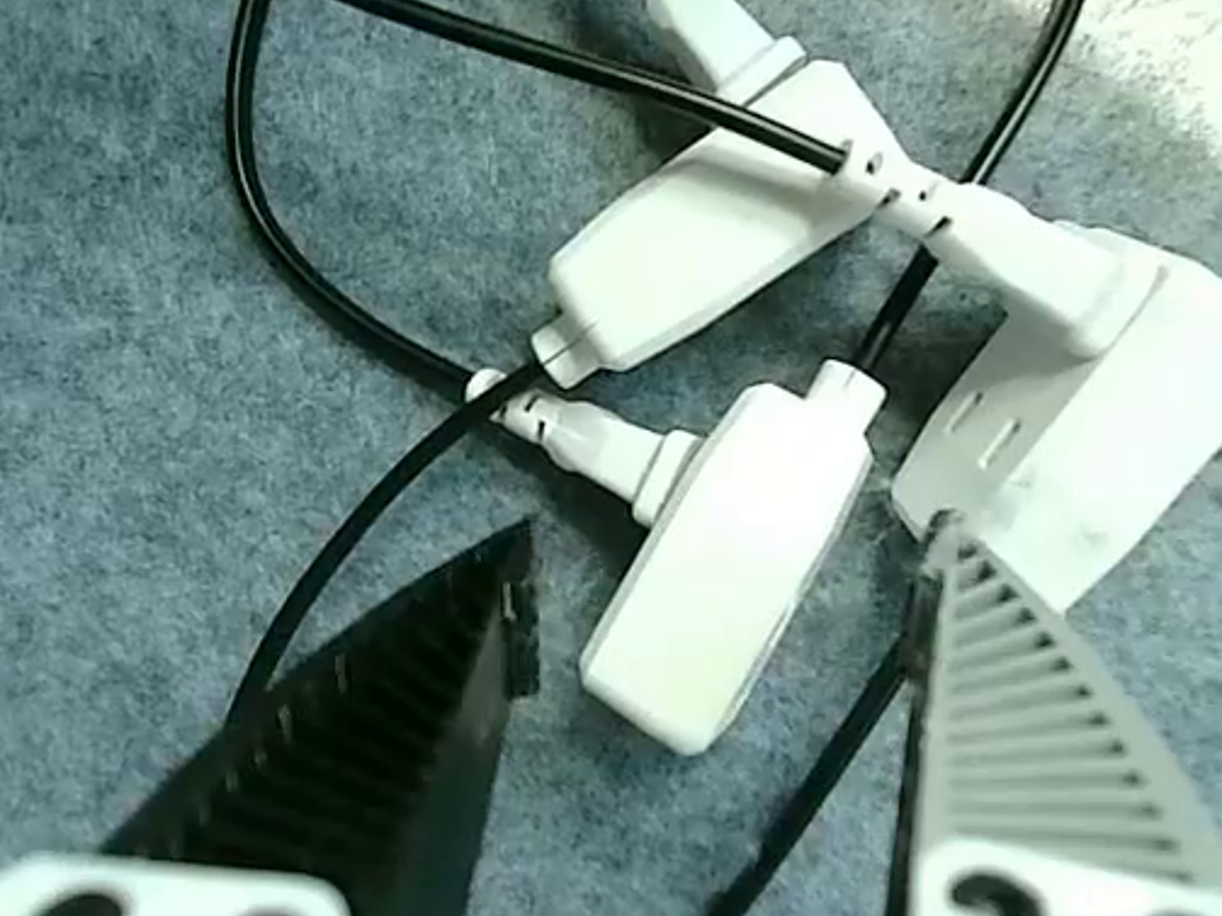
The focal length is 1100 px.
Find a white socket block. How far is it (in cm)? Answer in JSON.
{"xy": [1060, 450], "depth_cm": 13.0}
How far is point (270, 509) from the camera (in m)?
0.176
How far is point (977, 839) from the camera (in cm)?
8.2
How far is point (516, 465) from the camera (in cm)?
17.0
